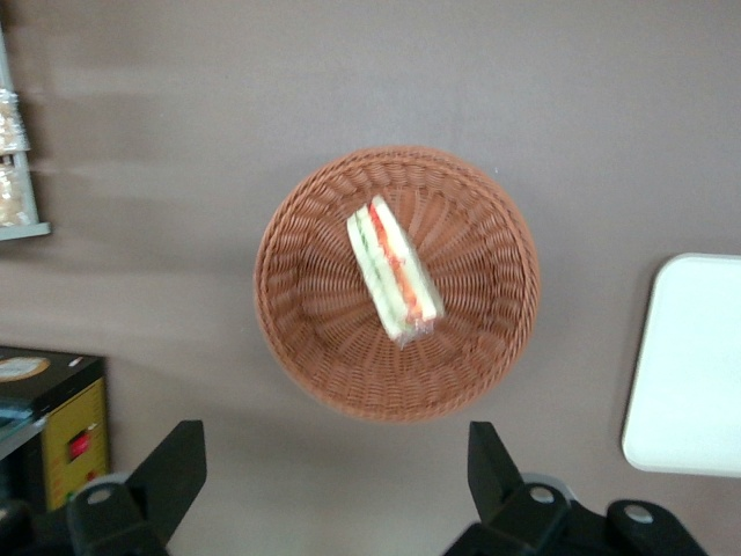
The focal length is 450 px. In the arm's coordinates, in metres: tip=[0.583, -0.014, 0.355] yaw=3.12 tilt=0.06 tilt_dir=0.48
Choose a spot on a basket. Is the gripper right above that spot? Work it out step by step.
Basket: pixel (313, 313)
Going straight down, the gripper lands at: (372, 287)
Gap right in the picture ~ -0.073 m
Gap up in the picture ~ -0.050 m
Picture right, in the arm's axes = (cos(yaw), sin(yaw)) = (cos(3.12), sin(3.12)) = (-1.000, 0.022)
Picture up, in the arm's axes = (-sin(yaw), cos(yaw)) = (-0.022, -1.000)
Move = gap right * picture right + gap up * picture up = -0.073 * (-1.000, 0.022) + (-0.050) * (-0.022, -1.000) = (0.074, 0.048) m
New position = tip + move = (0.583, -0.014) + (0.074, 0.048) = (0.657, 0.034) m
Length of the move = sqrt(0.074**2 + 0.048**2) = 0.088 m
Lined up (within 0.02 m)? 0.088 >= 0.02, so no
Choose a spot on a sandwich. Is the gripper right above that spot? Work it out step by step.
Sandwich: pixel (394, 271)
Going straight down, the gripper lands at: (372, 287)
Gap right in the picture ~ 0.021 m
Gap up in the picture ~ 0.013 m
Picture right, in the arm's axes = (cos(yaw), sin(yaw)) = (cos(3.12), sin(3.12)) = (-1.000, 0.022)
Picture up, in the arm's axes = (-sin(yaw), cos(yaw)) = (-0.022, -1.000)
Move = gap right * picture right + gap up * picture up = 0.021 * (-1.000, 0.022) + 0.013 * (-0.022, -1.000) = (-0.021, -0.013) m
New position = tip + move = (0.583, -0.014) + (-0.021, -0.013) = (0.562, -0.027) m
Length of the move = sqrt((-0.021)**2 + (-0.013)**2) = 0.025 m
Lined up (within 0.02 m)? 0.025 >= 0.02, so no
